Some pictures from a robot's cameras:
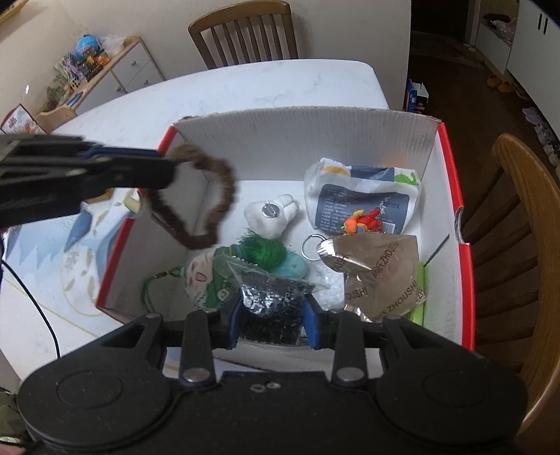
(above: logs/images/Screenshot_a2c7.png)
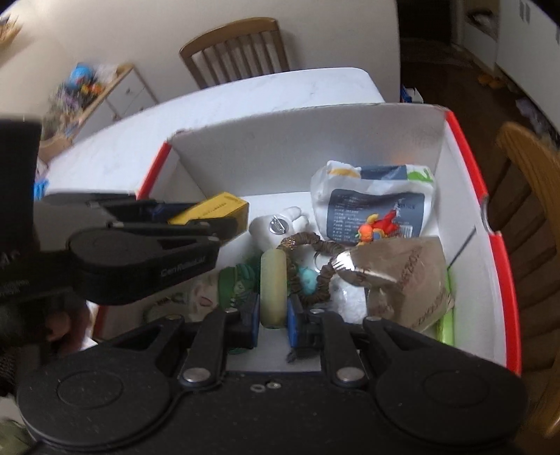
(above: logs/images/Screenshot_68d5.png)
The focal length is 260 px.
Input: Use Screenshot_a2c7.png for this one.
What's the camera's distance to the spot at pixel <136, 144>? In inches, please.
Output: 18 in.
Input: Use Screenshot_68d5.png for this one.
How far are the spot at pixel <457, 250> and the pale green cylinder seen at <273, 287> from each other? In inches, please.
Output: 6 in.
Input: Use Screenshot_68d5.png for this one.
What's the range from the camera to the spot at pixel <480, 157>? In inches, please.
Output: 41 in.
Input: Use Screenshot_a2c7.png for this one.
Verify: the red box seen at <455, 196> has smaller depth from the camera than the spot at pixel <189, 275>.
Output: Yep.
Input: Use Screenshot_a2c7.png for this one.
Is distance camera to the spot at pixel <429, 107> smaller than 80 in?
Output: Yep.
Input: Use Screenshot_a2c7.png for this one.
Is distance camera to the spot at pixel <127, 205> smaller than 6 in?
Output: Nope.
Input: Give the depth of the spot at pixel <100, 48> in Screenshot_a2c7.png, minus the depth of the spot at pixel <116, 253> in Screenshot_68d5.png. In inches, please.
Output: 28 in.
